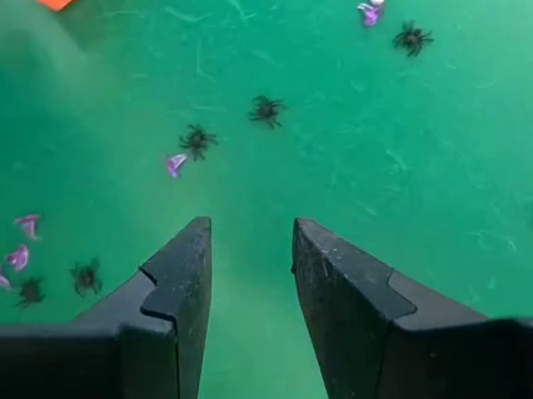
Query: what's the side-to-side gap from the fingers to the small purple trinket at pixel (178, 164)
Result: left 51mm
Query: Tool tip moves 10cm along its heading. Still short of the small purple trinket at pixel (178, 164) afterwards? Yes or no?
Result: yes
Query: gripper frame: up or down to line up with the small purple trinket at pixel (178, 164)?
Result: down
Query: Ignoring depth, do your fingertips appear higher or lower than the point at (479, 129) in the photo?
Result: lower
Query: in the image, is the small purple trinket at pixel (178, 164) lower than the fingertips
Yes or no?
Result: no
